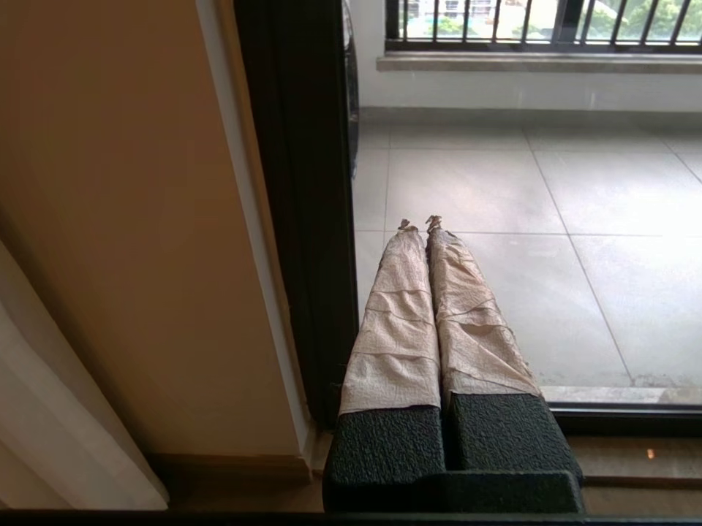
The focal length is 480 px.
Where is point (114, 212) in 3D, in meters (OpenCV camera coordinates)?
(-0.241, -0.051, 0.501)

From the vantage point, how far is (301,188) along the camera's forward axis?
0.583 meters

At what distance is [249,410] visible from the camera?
0.730 meters

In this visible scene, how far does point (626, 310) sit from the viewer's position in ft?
3.965

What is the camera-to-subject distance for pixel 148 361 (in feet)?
2.159

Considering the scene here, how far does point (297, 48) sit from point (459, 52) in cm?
168.1

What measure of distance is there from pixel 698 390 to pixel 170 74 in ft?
3.920

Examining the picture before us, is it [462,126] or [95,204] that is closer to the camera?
[95,204]

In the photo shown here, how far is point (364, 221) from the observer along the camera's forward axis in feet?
5.132

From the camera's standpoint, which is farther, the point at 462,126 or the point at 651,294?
the point at 462,126

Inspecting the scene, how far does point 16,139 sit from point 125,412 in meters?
0.447

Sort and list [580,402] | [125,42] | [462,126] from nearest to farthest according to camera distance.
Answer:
[125,42] → [580,402] → [462,126]

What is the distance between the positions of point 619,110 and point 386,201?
1.163 meters

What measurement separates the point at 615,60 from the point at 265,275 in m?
1.923

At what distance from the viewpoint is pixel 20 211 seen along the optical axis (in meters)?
0.504

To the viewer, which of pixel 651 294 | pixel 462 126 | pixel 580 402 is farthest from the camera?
pixel 462 126

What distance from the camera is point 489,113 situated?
6.649ft

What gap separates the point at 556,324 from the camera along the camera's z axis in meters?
1.191

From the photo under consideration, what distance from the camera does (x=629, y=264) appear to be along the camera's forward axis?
133.9 cm

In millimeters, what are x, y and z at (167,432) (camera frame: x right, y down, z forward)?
(-294, 274, 779)

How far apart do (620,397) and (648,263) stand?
1.777 ft

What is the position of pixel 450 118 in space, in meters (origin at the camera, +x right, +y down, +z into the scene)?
(0.435, -0.627, 2.052)

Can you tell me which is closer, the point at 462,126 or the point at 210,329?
the point at 210,329
